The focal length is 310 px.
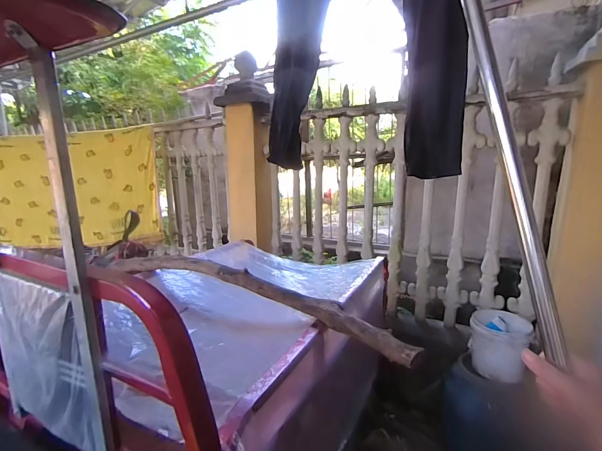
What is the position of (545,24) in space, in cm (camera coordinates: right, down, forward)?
(157.3, -129.0, 202.3)

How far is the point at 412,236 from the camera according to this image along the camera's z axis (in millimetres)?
2725

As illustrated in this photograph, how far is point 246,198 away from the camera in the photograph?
236.5 cm

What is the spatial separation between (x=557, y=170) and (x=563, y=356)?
1.62 metres

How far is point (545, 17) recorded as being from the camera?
6.602ft

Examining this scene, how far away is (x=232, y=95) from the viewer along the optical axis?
2168 millimetres

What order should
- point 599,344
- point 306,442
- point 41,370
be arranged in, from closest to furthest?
point 41,370
point 306,442
point 599,344

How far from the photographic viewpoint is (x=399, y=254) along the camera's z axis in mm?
1957

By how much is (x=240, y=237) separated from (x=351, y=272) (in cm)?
111.2

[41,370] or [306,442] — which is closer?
[41,370]

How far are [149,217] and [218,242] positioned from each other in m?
0.63

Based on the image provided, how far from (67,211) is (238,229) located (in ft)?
6.02

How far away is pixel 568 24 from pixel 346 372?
2487 millimetres

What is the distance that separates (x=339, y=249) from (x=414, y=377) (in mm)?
908

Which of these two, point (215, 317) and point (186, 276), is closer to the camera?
point (215, 317)

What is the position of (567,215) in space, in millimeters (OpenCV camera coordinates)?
(1357, -49, 1605)

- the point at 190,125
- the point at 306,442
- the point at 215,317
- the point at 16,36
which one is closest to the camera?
the point at 16,36

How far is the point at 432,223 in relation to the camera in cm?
229.1

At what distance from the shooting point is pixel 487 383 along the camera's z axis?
1.51 meters

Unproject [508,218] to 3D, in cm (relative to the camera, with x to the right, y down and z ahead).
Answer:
(116.9, -3.7, 177.5)

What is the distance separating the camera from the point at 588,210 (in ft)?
4.97

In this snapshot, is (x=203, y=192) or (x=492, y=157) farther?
(x=203, y=192)

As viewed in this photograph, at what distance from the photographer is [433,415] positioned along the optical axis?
183.8 cm
